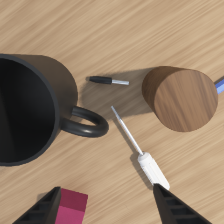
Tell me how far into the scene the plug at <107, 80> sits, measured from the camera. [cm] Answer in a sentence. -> The camera is separated from the plug at <107, 80> by 23.6 cm.
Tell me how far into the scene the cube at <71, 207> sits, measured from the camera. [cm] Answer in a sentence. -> The camera is separated from the cube at <71, 207> by 24.3 cm.
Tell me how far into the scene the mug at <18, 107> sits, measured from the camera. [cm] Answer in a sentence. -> The camera is separated from the mug at <18, 107> by 24.6 cm.
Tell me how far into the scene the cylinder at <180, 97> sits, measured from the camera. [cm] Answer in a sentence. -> The camera is separated from the cylinder at <180, 97> by 16.7 cm.
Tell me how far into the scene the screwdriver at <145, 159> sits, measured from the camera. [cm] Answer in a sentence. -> The camera is separated from the screwdriver at <145, 159> by 24.5 cm.
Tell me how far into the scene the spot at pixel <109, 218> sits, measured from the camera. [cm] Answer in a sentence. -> The camera is separated from the spot at pixel <109, 218> by 27.8 cm.
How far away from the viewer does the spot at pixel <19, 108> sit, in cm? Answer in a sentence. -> The camera sees the spot at pixel <19, 108> at a depth of 24.6 cm.
